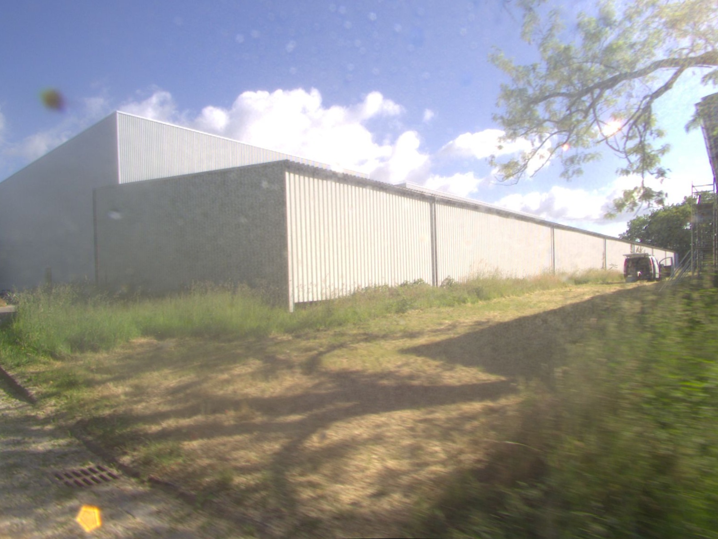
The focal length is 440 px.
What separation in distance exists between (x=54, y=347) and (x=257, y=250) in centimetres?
610

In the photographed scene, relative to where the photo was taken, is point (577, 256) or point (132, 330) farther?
point (577, 256)

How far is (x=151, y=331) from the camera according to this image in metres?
9.66

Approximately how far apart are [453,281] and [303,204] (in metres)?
8.90

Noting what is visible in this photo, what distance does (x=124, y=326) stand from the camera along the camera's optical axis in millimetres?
9149

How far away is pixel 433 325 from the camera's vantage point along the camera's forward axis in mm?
10415

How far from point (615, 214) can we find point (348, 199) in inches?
316

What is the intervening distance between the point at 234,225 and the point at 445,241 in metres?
8.94

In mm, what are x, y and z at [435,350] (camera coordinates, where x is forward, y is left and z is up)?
(7557, -1339, -1342)

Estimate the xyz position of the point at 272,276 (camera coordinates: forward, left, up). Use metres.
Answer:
(13.11, 2.52, -0.20)

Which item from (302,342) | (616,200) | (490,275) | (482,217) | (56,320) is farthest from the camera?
(482,217)

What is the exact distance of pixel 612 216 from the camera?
39.9 feet

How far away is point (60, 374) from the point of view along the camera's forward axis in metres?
7.07

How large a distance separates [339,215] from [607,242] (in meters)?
36.9

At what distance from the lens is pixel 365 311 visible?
1159cm

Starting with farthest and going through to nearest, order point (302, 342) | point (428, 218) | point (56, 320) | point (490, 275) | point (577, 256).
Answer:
point (577, 256), point (490, 275), point (428, 218), point (56, 320), point (302, 342)

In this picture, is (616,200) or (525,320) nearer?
(525,320)

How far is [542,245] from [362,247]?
17.5 meters

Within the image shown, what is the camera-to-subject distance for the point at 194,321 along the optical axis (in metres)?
10.1

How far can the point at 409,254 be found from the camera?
55.3 feet

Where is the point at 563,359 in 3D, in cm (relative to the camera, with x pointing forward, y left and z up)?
(659, -317, -133)

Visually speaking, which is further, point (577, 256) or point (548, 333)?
point (577, 256)

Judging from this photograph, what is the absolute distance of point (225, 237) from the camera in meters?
14.7
